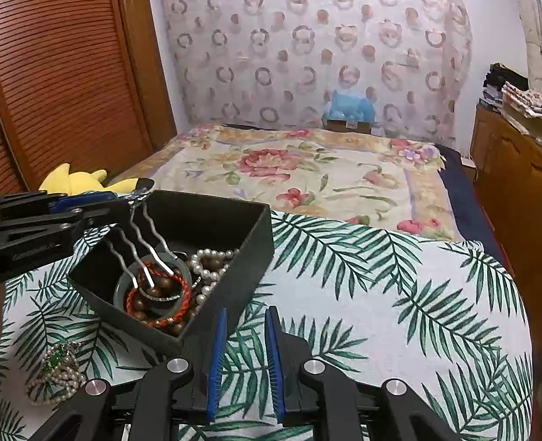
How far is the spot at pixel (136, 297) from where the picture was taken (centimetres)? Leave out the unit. 18.7
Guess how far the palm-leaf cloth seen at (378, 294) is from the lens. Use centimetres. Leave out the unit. 20.0
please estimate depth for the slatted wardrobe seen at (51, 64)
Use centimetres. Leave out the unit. 64.7
